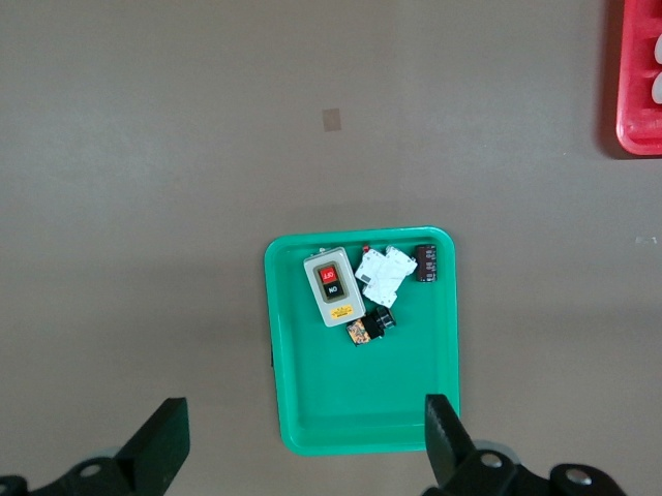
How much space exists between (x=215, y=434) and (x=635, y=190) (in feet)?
2.348

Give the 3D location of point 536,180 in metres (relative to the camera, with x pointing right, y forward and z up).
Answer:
(0.281, 0.555, 0.101)

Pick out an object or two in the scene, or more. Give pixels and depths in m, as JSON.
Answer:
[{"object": "switch box", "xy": [331, 289], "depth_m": 0.536}, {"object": "green tray", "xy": [311, 413], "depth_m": 0.615}]

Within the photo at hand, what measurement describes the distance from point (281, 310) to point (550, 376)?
0.413 m

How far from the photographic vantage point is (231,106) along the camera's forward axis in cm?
55.5

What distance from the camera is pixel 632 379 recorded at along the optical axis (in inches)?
23.29

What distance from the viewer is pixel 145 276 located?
0.595m

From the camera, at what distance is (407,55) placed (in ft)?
1.761

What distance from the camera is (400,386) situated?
603 mm

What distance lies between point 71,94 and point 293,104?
0.314m

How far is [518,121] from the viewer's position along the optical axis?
54.4 cm

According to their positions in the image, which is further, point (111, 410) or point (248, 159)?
point (111, 410)

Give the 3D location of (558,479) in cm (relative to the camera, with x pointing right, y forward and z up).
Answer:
(5.4, 9.5, -5.5)

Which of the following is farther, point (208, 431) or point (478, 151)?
point (208, 431)

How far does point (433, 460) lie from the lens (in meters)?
0.136

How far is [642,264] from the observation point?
566 millimetres

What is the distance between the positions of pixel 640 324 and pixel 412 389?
0.345m

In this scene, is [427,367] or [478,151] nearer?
[478,151]
